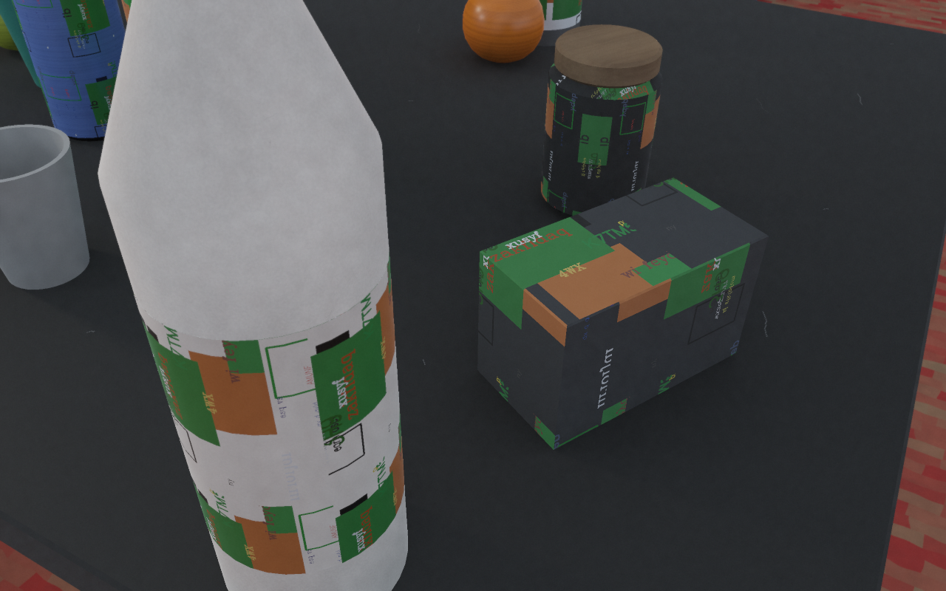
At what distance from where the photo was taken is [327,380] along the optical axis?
0.241 meters

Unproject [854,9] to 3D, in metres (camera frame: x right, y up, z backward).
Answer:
(1.450, 1.085, -3.152)

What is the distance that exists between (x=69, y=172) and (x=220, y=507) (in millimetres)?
266

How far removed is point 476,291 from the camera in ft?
1.577

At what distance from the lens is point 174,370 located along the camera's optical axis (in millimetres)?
239

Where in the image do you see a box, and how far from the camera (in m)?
(613, 306), 0.351 m

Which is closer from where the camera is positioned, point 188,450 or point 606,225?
point 188,450

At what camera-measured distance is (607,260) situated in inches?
14.79

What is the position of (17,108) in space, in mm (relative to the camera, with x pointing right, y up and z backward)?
(-360, 147, -656)

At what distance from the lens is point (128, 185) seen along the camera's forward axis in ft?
0.668

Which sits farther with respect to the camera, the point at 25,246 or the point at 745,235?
the point at 25,246

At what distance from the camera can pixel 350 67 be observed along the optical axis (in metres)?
0.723

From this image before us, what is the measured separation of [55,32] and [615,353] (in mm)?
443

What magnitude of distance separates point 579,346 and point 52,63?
442 mm

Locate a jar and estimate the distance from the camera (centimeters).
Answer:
[599,116], 48.6 centimeters

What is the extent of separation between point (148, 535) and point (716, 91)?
553 mm

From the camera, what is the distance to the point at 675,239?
0.389m

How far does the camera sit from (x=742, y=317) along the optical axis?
0.423 meters

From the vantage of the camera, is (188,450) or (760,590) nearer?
(188,450)
